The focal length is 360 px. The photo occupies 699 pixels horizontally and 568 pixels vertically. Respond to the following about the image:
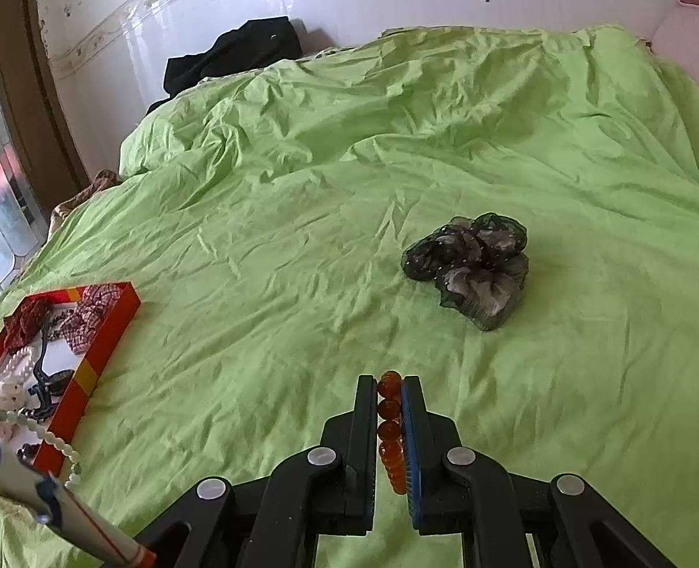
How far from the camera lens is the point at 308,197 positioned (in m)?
0.439

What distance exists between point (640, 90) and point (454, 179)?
0.937ft

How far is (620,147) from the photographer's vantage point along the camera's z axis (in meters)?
0.291

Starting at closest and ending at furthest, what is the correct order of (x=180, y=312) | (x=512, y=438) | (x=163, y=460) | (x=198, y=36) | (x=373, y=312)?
1. (x=512, y=438)
2. (x=163, y=460)
3. (x=373, y=312)
4. (x=180, y=312)
5. (x=198, y=36)

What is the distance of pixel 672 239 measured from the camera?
0.767ft

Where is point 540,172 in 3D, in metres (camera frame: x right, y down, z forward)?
(0.226, -0.136, 0.369)

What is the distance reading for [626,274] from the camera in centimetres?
23.1

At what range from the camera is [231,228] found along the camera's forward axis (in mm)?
428

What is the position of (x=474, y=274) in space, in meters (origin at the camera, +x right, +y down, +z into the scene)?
(0.086, -0.007, 0.234)

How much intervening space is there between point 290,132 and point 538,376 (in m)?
0.466

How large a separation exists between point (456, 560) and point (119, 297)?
0.383m

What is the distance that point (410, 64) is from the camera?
1.417 feet

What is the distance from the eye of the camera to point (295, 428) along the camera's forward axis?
0.690 feet

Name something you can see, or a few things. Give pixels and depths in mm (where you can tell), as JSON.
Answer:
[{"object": "pale beads", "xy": [51, 439]}, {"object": "green bedspread", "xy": [621, 358], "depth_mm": 180}, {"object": "dark sheer scrunchie", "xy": [471, 268], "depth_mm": 238}, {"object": "amber bead bracelet", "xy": [391, 430]}]

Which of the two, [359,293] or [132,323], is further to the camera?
[132,323]

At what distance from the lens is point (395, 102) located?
43.8cm

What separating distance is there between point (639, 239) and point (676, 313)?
9.6 centimetres

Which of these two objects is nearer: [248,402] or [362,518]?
[362,518]
